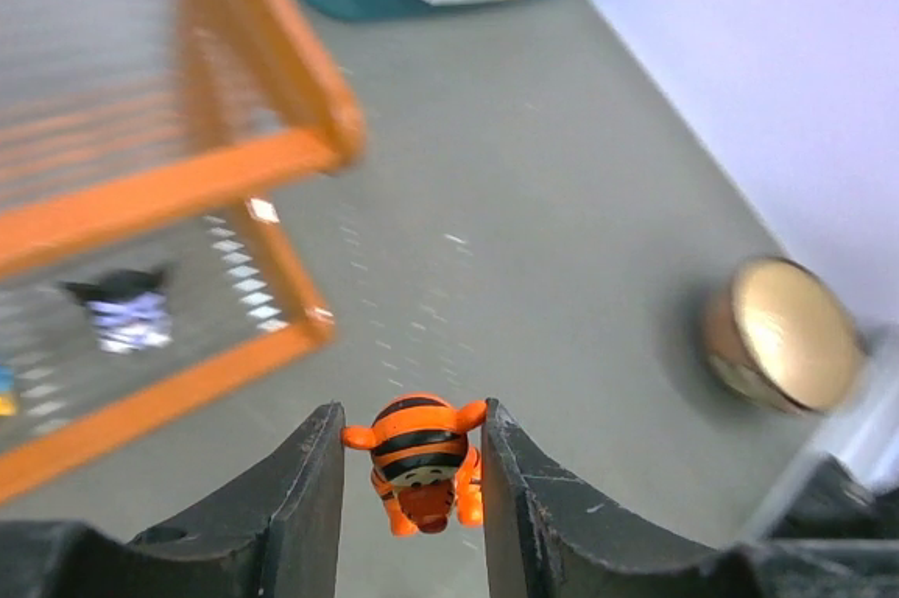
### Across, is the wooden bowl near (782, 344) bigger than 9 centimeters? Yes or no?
yes

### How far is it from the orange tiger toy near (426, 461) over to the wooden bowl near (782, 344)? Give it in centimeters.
roughly 45.2 centimeters

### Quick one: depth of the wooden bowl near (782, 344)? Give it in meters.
roughly 0.483 meters

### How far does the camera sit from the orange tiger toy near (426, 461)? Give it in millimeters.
roughly 141 millimeters

